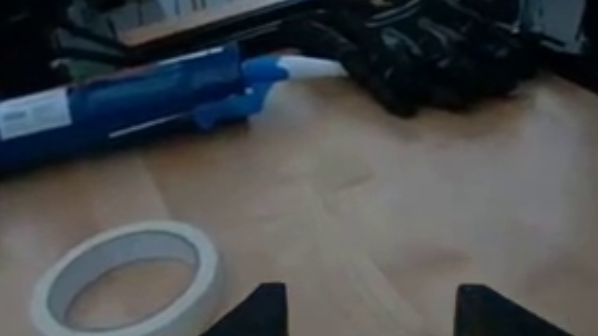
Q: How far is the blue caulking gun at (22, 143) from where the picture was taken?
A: Approx. 495 millimeters.
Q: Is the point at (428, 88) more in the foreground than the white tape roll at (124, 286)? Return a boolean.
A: False
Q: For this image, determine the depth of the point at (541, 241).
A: Approx. 359 millimeters.
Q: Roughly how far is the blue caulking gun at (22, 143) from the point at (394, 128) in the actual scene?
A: Approx. 267 millimeters.
